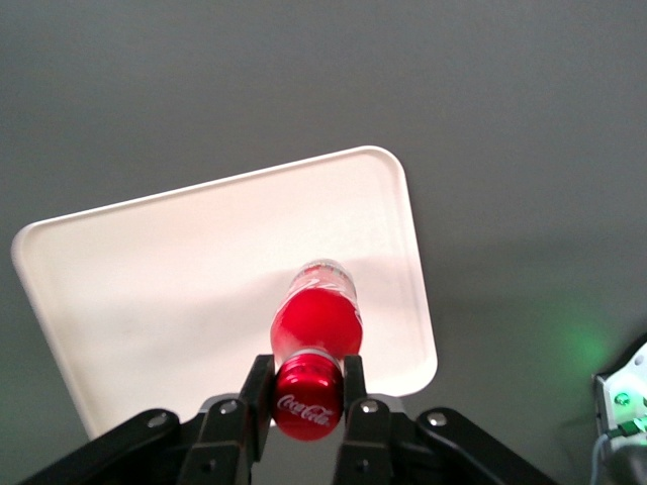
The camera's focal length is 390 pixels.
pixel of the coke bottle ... (317, 326)
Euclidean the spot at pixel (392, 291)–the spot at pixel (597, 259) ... 22.4 cm
